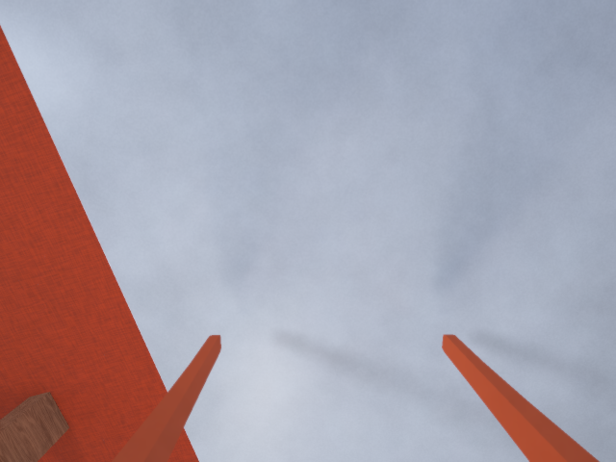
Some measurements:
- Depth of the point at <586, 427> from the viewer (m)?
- Estimated at 0.130 m.
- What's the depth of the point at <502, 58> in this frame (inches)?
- Somewhere near 3.9 in.
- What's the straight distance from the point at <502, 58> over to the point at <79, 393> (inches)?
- 58.1 in or so.
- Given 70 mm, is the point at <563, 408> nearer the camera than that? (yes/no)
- no
